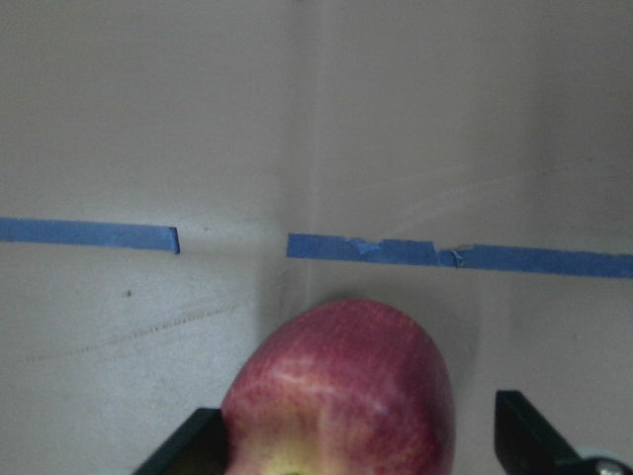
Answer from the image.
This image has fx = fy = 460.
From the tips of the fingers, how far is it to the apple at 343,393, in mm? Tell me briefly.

The gap between the jaw tips and the apple at 343,393 is about 23 millimeters.

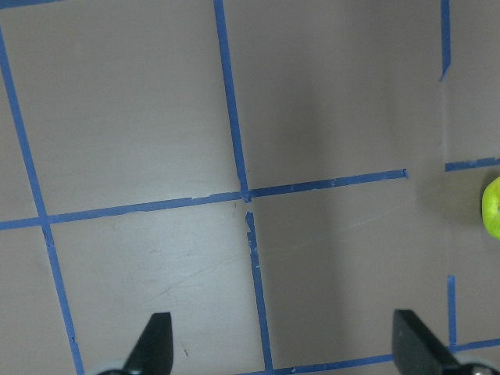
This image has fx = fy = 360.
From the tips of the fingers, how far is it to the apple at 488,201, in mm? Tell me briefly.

The gap between the jaw tips and the apple at 488,201 is about 367 millimeters.

